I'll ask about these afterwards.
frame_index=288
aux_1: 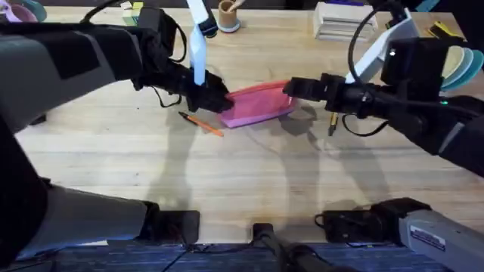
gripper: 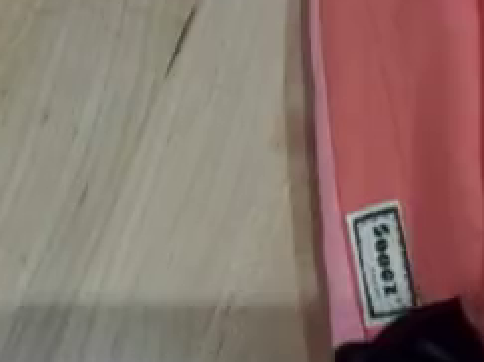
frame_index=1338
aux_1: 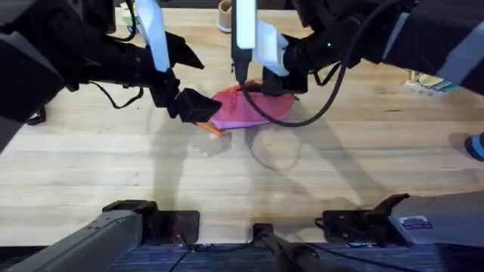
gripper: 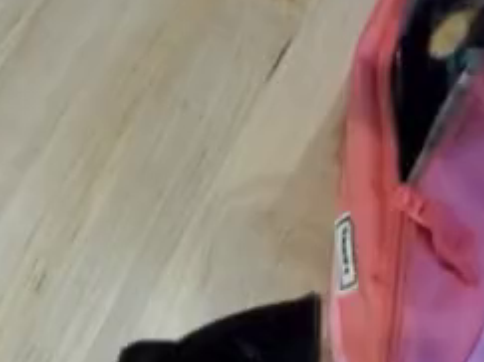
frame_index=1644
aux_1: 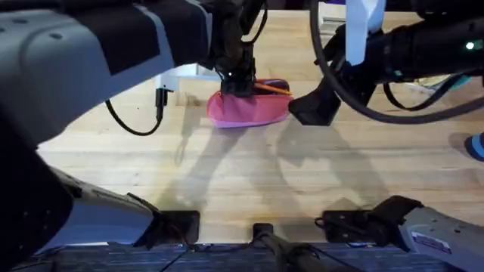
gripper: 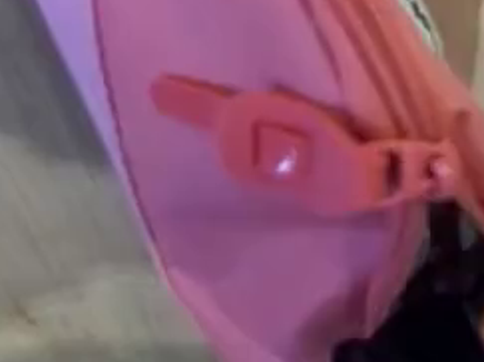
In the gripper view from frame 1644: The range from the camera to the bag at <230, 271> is twenty centimetres.
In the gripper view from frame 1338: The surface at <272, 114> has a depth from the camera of forty centimetres.
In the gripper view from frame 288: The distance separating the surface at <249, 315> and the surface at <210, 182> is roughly five centimetres.
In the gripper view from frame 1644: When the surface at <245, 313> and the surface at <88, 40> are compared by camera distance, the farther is the surface at <245, 313>.
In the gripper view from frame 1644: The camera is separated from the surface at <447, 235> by sixteen centimetres.
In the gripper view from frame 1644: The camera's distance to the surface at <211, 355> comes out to thirty-two centimetres.
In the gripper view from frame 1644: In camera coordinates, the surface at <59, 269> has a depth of twenty-six centimetres.
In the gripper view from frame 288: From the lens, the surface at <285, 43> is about twenty-nine centimetres away.
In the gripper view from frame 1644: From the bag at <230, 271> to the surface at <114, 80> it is six centimetres.
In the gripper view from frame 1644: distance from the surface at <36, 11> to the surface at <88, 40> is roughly three centimetres
